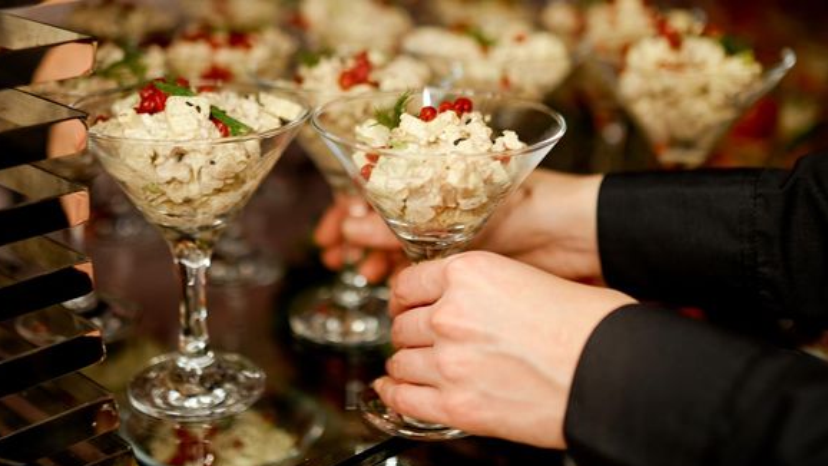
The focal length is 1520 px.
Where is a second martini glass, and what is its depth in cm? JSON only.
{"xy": [437, 178], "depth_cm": 70.2}
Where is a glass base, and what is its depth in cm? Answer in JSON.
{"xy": [196, 389], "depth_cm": 77.5}
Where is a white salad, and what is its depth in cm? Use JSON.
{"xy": [186, 148], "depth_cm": 69.8}
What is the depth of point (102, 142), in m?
0.704
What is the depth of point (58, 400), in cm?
68.9
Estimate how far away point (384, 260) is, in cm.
90.9
